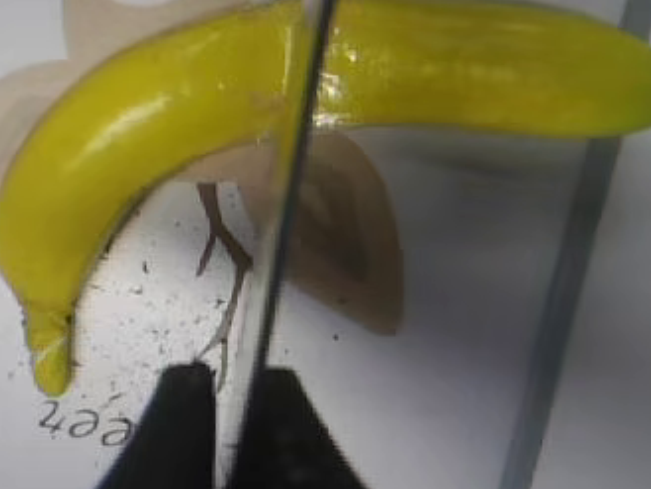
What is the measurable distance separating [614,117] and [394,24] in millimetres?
58

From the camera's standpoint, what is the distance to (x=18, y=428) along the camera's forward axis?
280mm

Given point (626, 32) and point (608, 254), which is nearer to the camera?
point (626, 32)

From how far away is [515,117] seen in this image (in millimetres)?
244

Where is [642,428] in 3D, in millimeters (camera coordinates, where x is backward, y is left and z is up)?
(-287, -87, -51)

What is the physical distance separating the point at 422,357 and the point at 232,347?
53 mm

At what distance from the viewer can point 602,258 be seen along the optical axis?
0.280 metres

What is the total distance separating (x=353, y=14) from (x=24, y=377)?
140 millimetres

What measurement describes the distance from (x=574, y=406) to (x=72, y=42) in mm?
174

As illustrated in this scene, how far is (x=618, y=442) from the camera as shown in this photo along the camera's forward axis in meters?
0.288

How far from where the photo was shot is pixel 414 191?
272 mm

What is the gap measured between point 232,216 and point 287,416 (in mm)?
169

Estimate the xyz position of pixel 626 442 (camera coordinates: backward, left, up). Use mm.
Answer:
(-288, -83, -55)

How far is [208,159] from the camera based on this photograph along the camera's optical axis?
0.269 m

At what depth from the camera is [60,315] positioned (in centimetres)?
26.2

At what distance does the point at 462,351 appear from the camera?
0.913 feet

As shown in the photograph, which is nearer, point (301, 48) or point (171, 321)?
point (301, 48)

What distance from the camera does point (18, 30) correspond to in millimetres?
264

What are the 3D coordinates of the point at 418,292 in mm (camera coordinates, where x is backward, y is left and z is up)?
(-276, -25, -13)

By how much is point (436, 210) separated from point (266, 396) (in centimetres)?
16.8

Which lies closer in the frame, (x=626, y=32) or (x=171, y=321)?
(x=626, y=32)
